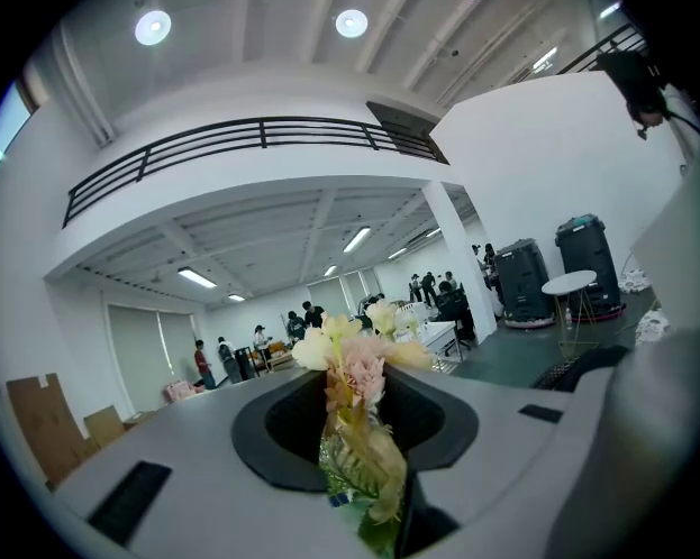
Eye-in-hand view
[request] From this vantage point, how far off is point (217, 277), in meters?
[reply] Somewhere near 3.384 meters.
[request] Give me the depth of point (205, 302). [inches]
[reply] Depth: 177.0 inches.
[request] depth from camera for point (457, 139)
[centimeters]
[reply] It's about 224.5 centimeters away.
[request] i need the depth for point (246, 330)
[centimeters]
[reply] 479.0 centimeters or so.
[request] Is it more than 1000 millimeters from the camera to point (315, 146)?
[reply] Yes.
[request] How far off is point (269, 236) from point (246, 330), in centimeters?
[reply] It comes to 367.5 centimeters.
